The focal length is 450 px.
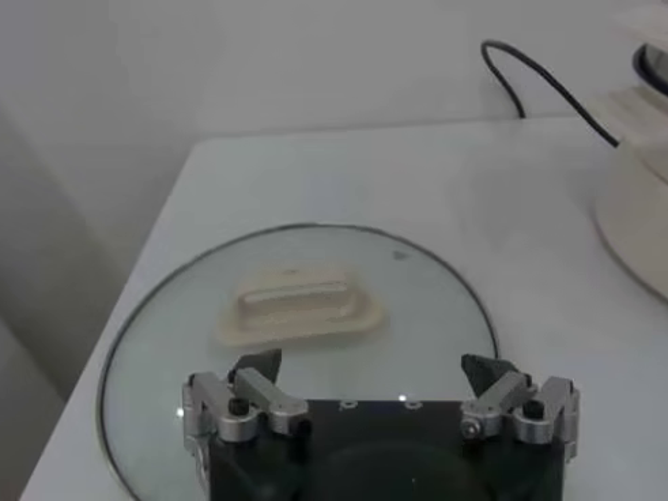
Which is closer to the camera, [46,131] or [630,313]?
[630,313]

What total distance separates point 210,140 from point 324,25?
0.215 meters

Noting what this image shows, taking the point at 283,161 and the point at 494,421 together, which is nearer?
the point at 494,421

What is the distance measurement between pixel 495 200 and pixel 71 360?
2.820ft

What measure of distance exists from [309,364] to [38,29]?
1.713 ft

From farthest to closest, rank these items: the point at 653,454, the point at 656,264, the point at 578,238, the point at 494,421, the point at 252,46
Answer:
the point at 252,46
the point at 578,238
the point at 656,264
the point at 653,454
the point at 494,421

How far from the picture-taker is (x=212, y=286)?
0.384 metres

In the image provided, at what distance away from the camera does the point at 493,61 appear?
573 mm

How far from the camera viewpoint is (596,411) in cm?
28.1

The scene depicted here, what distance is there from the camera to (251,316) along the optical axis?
1.010 feet

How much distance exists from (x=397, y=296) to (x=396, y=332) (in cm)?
3.8

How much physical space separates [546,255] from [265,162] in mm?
341

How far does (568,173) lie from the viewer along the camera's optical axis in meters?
0.504

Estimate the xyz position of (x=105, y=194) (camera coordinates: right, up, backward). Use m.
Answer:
(-0.339, 0.084, -0.673)

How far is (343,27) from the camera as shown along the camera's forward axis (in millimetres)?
544

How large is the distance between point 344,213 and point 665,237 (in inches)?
10.98

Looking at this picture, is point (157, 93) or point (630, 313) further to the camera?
point (157, 93)

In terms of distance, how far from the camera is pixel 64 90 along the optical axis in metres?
0.581

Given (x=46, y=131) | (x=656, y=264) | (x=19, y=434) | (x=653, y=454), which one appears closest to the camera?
(x=653, y=454)

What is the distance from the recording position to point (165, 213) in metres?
0.490

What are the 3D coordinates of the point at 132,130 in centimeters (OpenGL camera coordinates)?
(-27.3, 16.3, -61.5)

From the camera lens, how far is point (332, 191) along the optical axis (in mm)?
502

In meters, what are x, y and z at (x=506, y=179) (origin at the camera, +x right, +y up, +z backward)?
(0.197, 0.081, -0.502)
